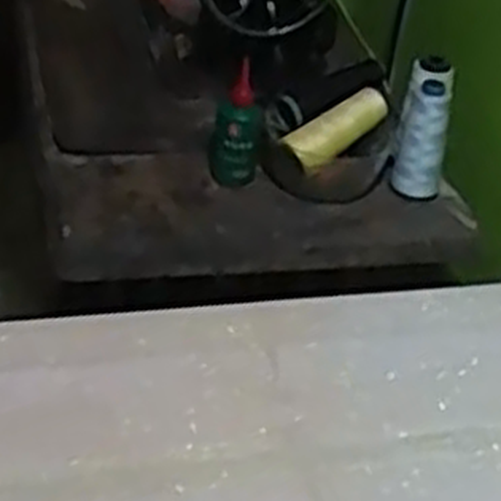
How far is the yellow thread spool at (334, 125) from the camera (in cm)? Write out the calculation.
Endpoints: (294, 156), (386, 100)
Actual size ≈ 10.1 cm
Size in pixels = √((386 - 294)² + (156 - 100)²) = 108 px
Focal length ≈ 1110 px
Depth = focal length × actual size / size in pixels = 1110 × 10.1 / 108 = 103.8 cm
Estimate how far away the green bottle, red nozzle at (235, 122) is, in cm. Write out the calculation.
Endpoints: (246, 56), (227, 187)
Actual size ≈ 12.2 cm
Size in pixels = √((246 - 227)² + (187 - 56)²) = 132 px
Depth = focal length × actual size / size in pixels = 1110 × 12.2 / 132 = 102.6 cm
